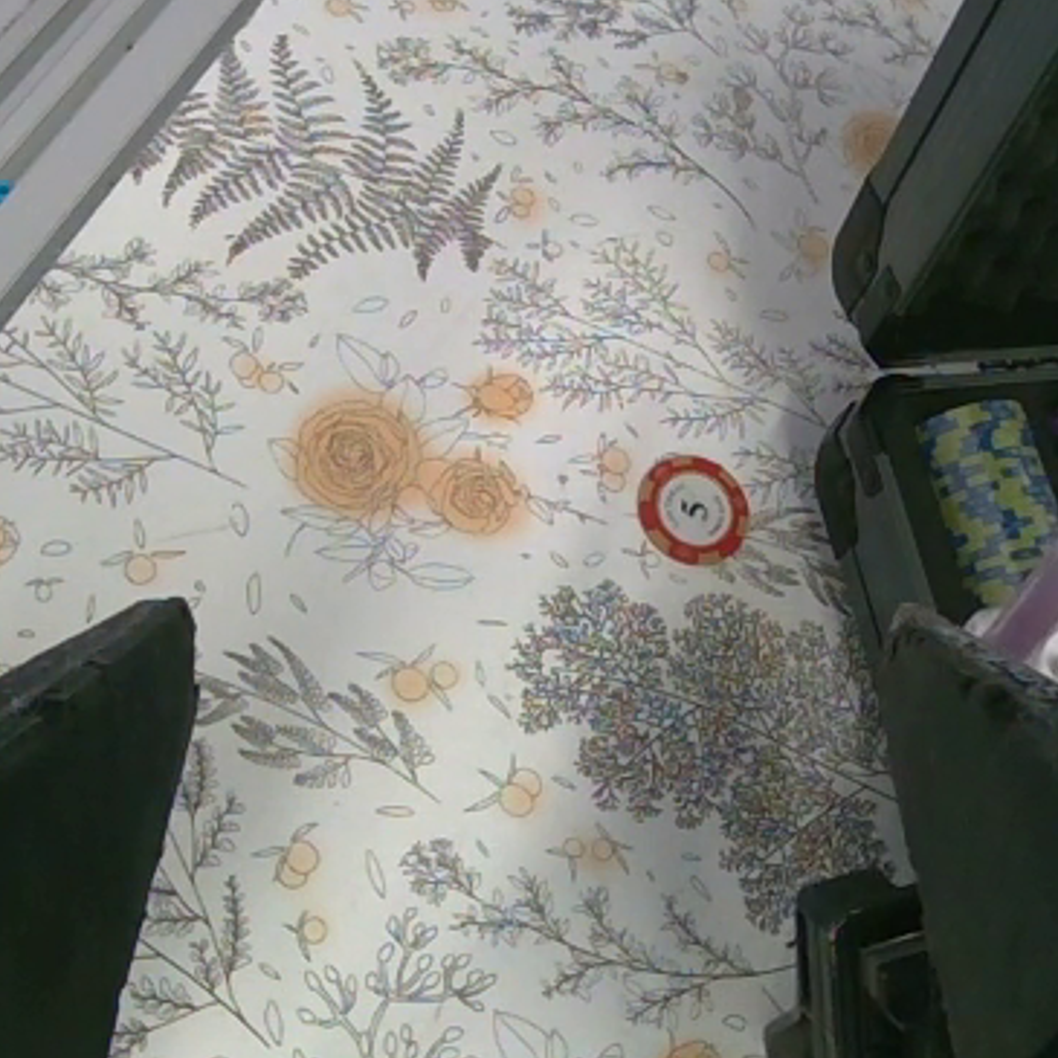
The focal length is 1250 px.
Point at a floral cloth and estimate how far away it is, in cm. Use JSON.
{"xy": [444, 285], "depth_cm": 44.3}
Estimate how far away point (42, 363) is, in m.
0.397
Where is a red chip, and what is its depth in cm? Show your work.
Pixel: (691, 500)
Endpoints: (639, 510), (749, 510)
Apparent span = 749 - 639 = 110 px
True span ≈ 4.0 cm
Distance = focal length × true span / apparent span = 1250 × 4.0 / 110 = 45.5 cm
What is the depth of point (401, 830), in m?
0.368
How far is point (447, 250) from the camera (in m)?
0.450
